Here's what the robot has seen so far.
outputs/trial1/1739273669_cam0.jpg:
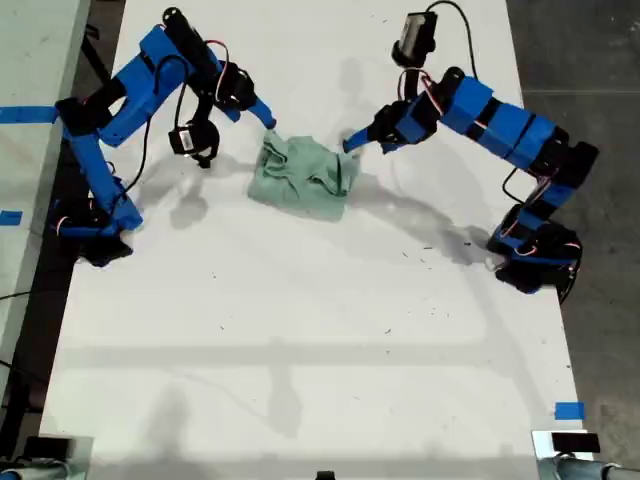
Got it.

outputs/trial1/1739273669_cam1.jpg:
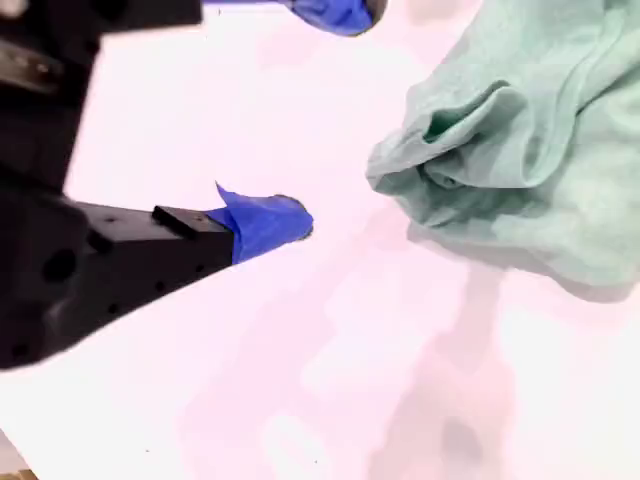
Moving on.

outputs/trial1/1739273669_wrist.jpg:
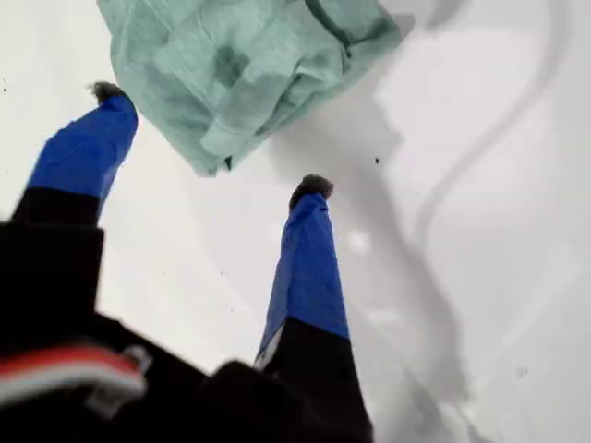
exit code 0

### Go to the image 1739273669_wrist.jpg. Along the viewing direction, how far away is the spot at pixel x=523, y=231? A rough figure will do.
I'd say 227 millimetres.

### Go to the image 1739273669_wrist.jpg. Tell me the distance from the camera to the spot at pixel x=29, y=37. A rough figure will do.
Looks like 319 millimetres.

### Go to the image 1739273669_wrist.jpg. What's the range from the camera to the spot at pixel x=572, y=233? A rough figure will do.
The spot at pixel x=572, y=233 sits about 220 millimetres away.

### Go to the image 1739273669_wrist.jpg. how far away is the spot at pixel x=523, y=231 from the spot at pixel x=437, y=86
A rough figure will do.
84 millimetres or so.

